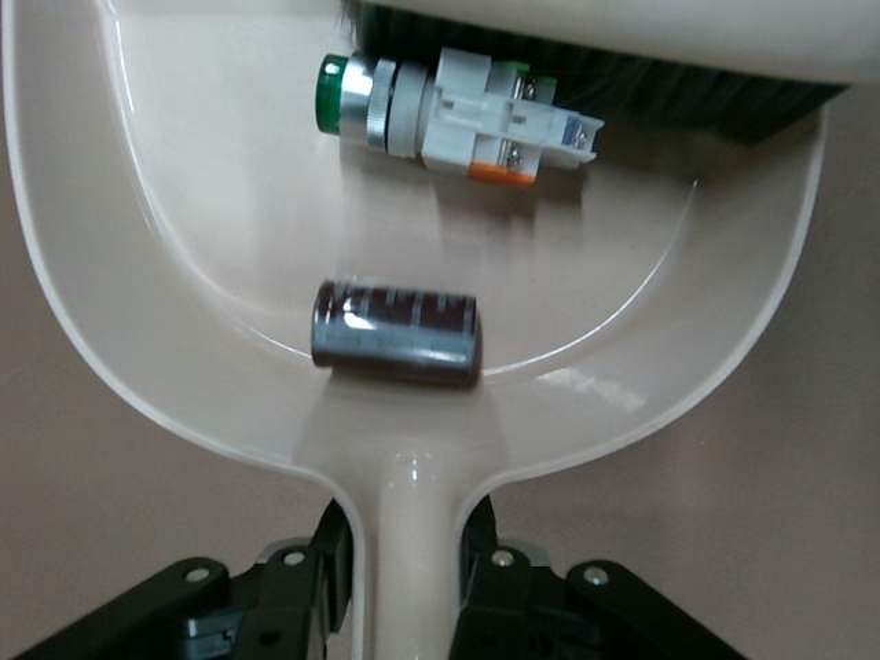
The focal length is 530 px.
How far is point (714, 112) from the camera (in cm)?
15.3
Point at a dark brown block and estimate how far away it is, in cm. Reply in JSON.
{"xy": [398, 333], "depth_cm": 17.7}
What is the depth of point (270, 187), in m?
0.191
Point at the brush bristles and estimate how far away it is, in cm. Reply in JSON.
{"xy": [631, 80], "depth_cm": 15.0}
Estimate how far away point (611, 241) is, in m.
0.188
